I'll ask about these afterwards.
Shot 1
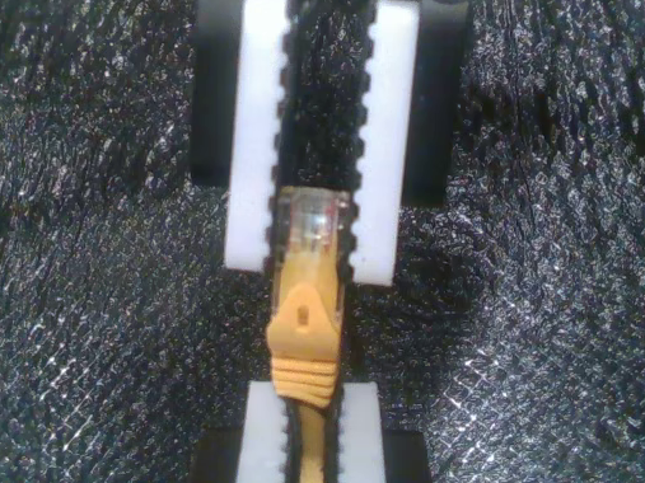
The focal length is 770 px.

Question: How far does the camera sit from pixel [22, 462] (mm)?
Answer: about 400 millimetres

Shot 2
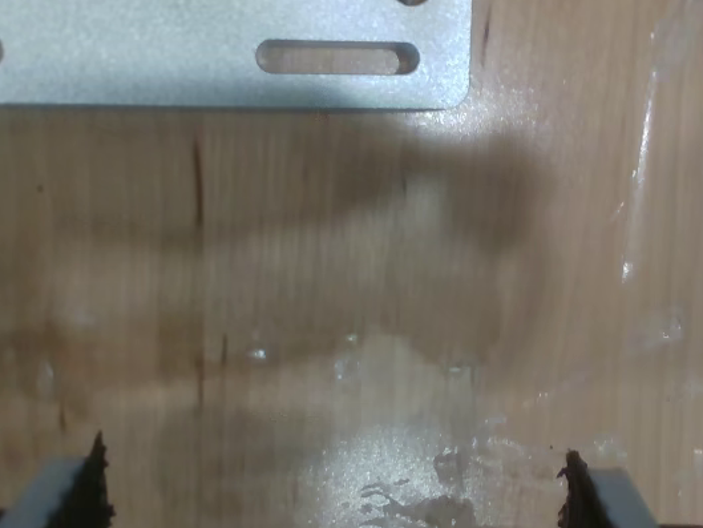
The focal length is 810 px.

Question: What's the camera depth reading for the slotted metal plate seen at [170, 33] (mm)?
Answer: about 147 millimetres

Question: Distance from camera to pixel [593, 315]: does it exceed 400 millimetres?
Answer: no

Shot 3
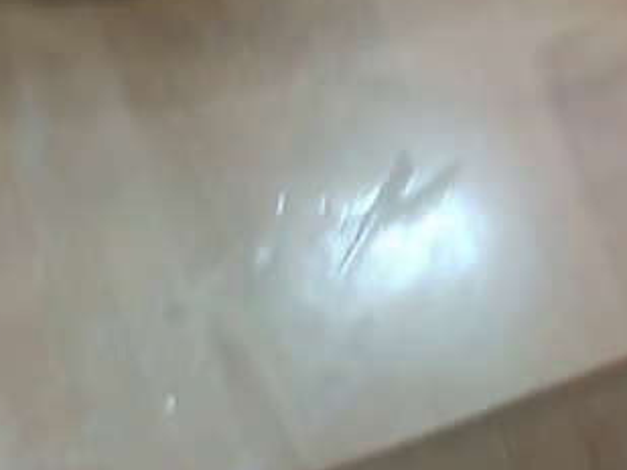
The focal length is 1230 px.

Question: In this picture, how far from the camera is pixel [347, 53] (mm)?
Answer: about 403 millimetres

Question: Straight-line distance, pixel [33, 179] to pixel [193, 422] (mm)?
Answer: about 94 millimetres

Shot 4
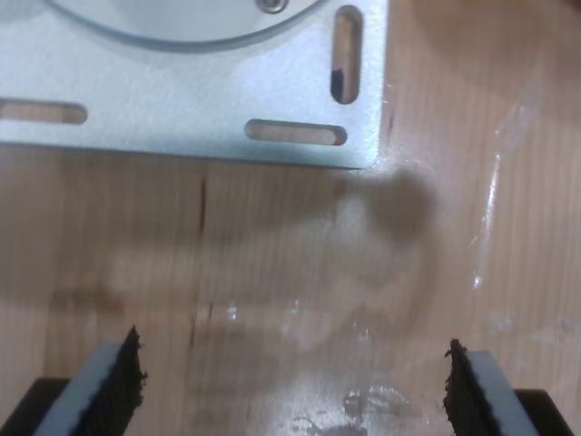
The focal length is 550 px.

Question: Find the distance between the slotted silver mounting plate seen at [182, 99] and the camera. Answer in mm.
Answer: about 160 millimetres

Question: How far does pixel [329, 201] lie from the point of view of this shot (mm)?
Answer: about 174 millimetres

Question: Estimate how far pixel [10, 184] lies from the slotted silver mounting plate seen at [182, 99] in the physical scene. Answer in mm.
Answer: about 56 millimetres

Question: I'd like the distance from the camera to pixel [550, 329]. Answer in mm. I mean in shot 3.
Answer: about 398 millimetres

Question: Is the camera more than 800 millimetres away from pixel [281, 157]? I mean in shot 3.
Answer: no

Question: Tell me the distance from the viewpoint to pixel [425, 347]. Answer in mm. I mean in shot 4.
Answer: about 182 millimetres

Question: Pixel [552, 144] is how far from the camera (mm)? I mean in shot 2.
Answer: about 168 millimetres

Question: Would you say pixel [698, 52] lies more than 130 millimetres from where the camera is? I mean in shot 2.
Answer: yes

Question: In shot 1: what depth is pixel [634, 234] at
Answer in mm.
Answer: about 375 millimetres

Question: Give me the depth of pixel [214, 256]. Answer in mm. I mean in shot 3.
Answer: about 403 millimetres

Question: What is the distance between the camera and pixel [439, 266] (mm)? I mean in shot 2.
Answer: about 169 millimetres

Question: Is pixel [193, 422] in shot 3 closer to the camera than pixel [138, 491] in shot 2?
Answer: no

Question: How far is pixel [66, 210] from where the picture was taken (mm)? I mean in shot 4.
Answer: about 163 millimetres

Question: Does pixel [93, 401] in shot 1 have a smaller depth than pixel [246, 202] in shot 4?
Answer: no

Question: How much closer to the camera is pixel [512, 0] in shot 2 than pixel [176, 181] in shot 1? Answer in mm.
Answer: 236 millimetres

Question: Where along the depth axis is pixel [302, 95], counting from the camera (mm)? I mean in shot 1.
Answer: about 391 millimetres

